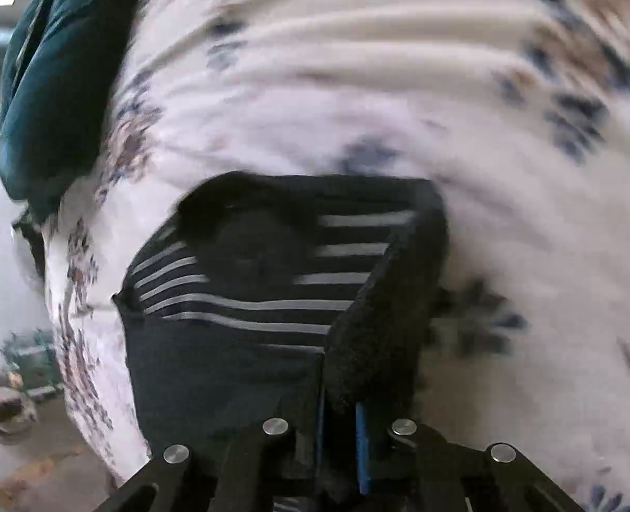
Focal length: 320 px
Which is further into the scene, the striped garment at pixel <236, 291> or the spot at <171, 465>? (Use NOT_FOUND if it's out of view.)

The striped garment at pixel <236, 291> is the farther one.

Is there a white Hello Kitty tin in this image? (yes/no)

No.

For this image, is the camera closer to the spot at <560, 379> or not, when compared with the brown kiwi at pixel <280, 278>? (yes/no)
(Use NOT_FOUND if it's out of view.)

NOT_FOUND

